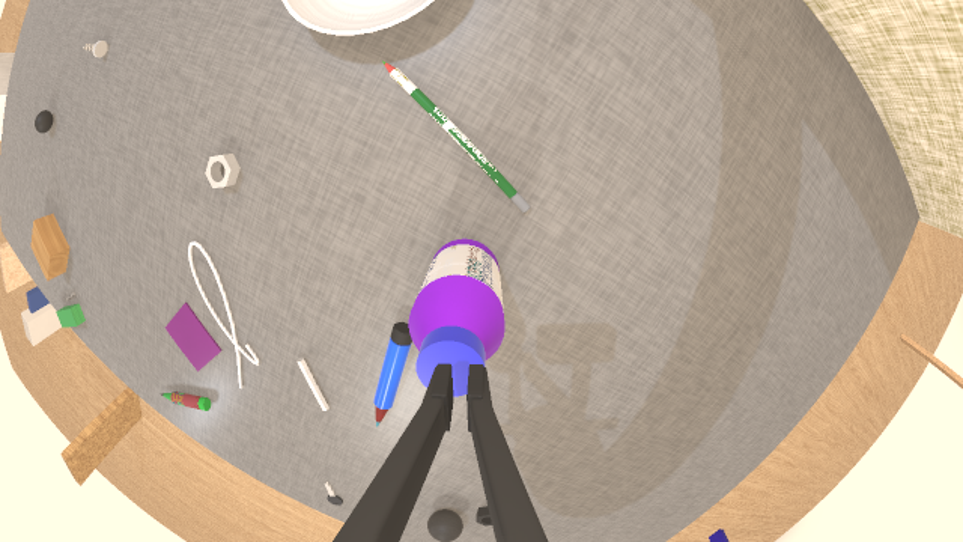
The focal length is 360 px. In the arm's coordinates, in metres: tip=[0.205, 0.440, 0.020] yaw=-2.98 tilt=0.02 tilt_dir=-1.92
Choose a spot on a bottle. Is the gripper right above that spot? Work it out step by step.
Bottle: pixel (458, 312)
Spot straight below the gripper: (464, 353)
Offset right in the image: about -0.004 m
Offset up in the image: about 0.009 m
Image right, in the arm's axes = (cos(yaw), sin(yaw)) = (cos(-2.98), sin(-2.98)) = (-0.987, -0.161)
Image up, in the arm's axes = (-sin(yaw), cos(yaw)) = (0.161, -0.987)
Move = offset right * image right + offset up * image up = -0.004 * (-0.987, -0.161) + 0.009 * (0.161, -0.987) = (0.005, -0.008) m
Goal = tip + move = (0.205, 0.440) + (0.005, -0.008) = (0.210, 0.432) m
Distance to move = sqrt(0.005^2 + (-0.008)^2) = 0.009 m
Lined up (within 0.02 m)? 0.009 < 0.02, so yes
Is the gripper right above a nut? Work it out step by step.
Nut: pixel (215, 170)
Spot straight below the gripper: (464, 353)
Offset right in the image: about -0.210 m
Offset up in the image: about 0.081 m
Image right, in the arm's axes = (cos(yaw), sin(yaw)) = (cos(-2.98), sin(-2.98)) = (-0.987, -0.161)
Image up, in the arm's axes = (-sin(yaw), cos(yaw)) = (0.161, -0.987)
Move = offset right * image right + offset up * image up = -0.210 * (-0.987, -0.161) + 0.081 * (0.161, -0.987) = (0.220, -0.046) m
Goal = tip + move = (0.205, 0.440) + (0.220, -0.046) = (0.425, 0.394) m
Distance to move = sqrt(0.220^2 + (-0.046)^2) = 0.225 m
Lined up (within 0.02 m)? 0.225 >= 0.02, so no
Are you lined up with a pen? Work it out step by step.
Pen: pixel (458, 137)
Spot straight below the gripper: (464, 353)
Offset right in the image: about -0.009 m
Offset up in the image: about 0.088 m
Image right, in the arm's axes = (cos(yaw), sin(yaw)) = (cos(-2.98), sin(-2.98)) = (-0.987, -0.161)
Image up, in the arm's axes = (-sin(yaw), cos(yaw)) = (0.161, -0.987)
Move = offset right * image right + offset up * image up = -0.009 * (-0.987, -0.161) + 0.088 * (0.161, -0.987) = (0.023, -0.085) m
Goal = tip + move = (0.205, 0.440) + (0.023, -0.085) = (0.228, 0.355) m
Distance to move = sqrt(0.023^2 + (-0.085)^2) = 0.088 m
Lined up (within 0.02 m)? 0.088 >= 0.02, so no
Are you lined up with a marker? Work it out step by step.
Marker: pixel (391, 369)
Spot straight below the gripper: (464, 353)
Offset right in the image: about -0.066 m
Offset up in the image: about -0.086 m
Image right, in the arm's axes = (cos(yaw), sin(yaw)) = (cos(-2.98), sin(-2.98)) = (-0.987, -0.161)
Image up, in the arm's axes = (-sin(yaw), cos(yaw)) = (0.161, -0.987)
Move = offset right * image right + offset up * image up = -0.066 * (-0.987, -0.161) + (-0.086) * (0.161, -0.987) = (0.051, 0.096) m
Goal = tip + move = (0.205, 0.440) + (0.051, 0.096) = (0.256, 0.536) m
Distance to move = sqrt(0.051^2 + 0.096^2) = 0.109 m
Lined up (within 0.02 m)? 0.109 >= 0.02, so no
